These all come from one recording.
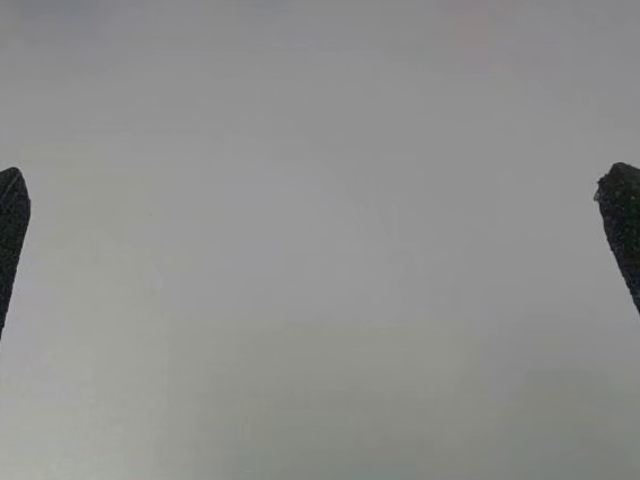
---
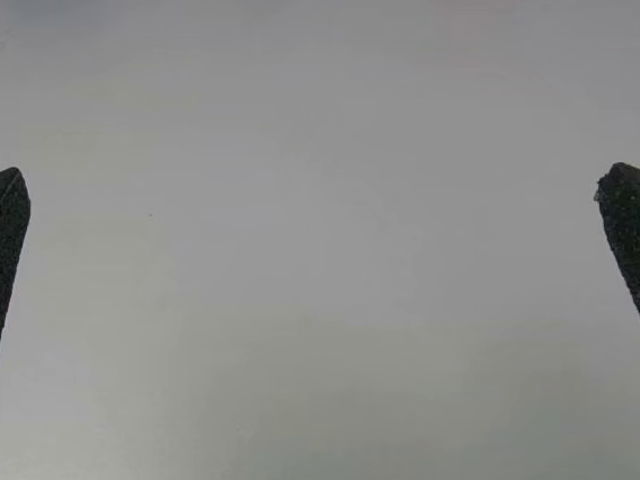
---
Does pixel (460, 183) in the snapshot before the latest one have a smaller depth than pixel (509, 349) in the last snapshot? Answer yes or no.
No.
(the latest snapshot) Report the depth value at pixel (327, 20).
17.2 inches.
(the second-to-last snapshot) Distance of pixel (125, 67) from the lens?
15.5 inches.
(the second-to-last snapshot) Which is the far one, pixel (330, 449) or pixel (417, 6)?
Pixel (417, 6).
